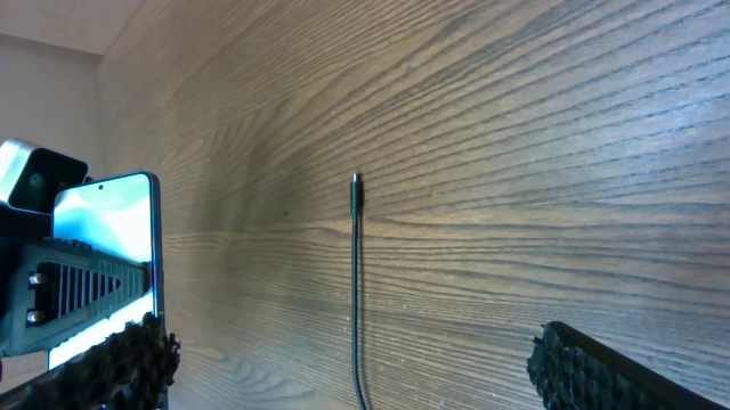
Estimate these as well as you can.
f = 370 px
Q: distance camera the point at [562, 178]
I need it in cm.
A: The depth is 19.2 centimetres.
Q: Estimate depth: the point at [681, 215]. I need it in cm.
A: 16.1 centimetres from the camera.
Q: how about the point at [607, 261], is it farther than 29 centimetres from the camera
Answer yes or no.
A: no
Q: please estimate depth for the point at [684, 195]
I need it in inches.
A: Its depth is about 6.3 inches.
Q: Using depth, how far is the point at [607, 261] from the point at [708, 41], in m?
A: I'd say 0.103 metres.
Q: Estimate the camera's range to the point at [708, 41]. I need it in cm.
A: Roughly 15.1 centimetres.
